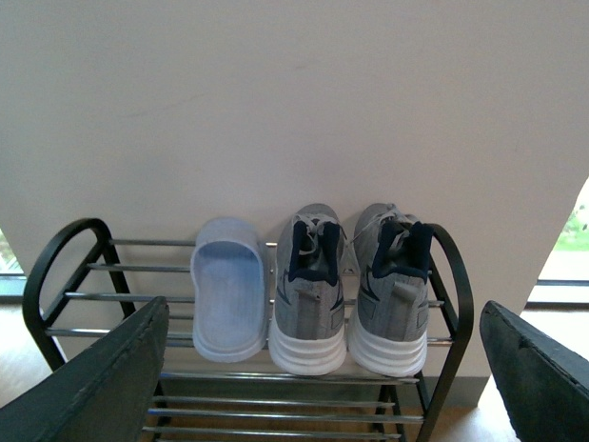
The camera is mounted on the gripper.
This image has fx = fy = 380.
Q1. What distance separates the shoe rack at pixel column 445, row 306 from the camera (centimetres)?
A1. 43.9 centimetres

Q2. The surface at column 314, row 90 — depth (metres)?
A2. 0.461 metres

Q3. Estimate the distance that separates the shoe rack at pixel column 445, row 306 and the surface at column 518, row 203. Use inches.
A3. 8.8 inches

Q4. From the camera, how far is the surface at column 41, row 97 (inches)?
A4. 18.4 inches

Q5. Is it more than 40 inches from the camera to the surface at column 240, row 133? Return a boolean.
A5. false

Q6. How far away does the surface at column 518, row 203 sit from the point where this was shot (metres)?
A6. 0.548 metres

